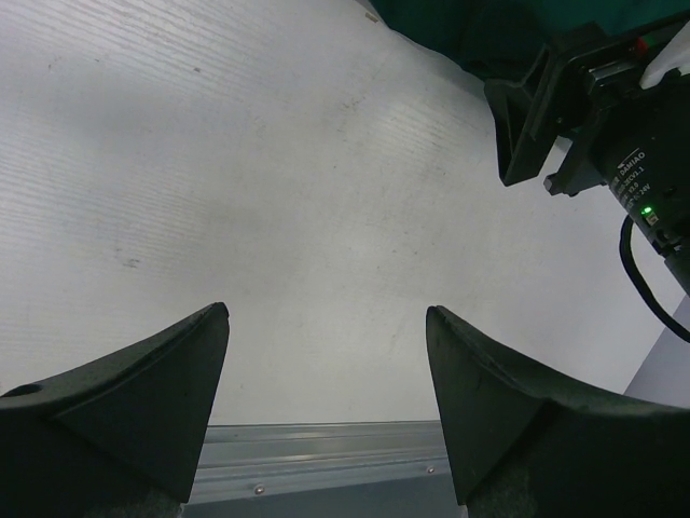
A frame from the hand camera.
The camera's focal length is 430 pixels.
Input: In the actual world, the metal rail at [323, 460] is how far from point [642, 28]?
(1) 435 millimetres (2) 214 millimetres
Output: (1) 435 millimetres
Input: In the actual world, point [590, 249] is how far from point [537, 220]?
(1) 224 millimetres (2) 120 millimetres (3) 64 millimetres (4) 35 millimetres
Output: (2) 120 millimetres
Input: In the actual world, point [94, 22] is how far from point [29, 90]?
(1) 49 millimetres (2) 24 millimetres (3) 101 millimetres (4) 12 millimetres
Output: (1) 49 millimetres
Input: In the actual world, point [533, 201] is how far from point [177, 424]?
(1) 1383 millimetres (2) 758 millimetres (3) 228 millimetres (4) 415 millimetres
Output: (4) 415 millimetres
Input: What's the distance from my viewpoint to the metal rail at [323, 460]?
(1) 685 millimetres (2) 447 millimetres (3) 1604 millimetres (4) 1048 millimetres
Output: (2) 447 millimetres
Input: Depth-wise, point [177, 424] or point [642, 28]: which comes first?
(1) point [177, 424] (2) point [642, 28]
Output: (1) point [177, 424]
